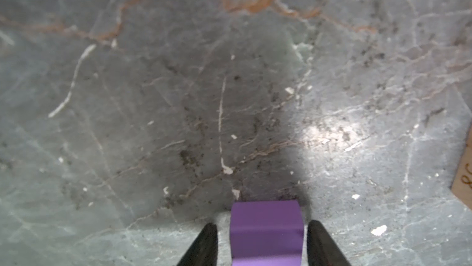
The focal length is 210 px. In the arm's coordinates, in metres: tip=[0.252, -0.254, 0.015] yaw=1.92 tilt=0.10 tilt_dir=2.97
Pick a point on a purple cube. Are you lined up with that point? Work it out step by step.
Purple cube: at (266, 223)
Spot straight below the gripper: (260, 237)
Offset right in the picture ≈ 0.002 m
Offset up in the picture ≈ 0.014 m
Picture right, in the arm's axes = (cos(yaw), sin(yaw)) = (cos(1.92), sin(1.92)) = (-0.342, 0.940)
Picture up, in the arm's axes = (-sin(yaw), cos(yaw)) = (-0.940, -0.342)
Move = offset right × picture right + offset up × picture up = 0.002 × (-0.342, 0.940) + 0.014 × (-0.940, -0.342) = (-0.014, -0.003) m
Target = tip + move = (0.252, -0.254) + (-0.014, -0.003) = (0.238, -0.257) m
Distance to move = √((-0.014)² + (-0.003)²) = 0.014 m
Lined up (within 0.02 m)? 0.014 < 0.02, so yes
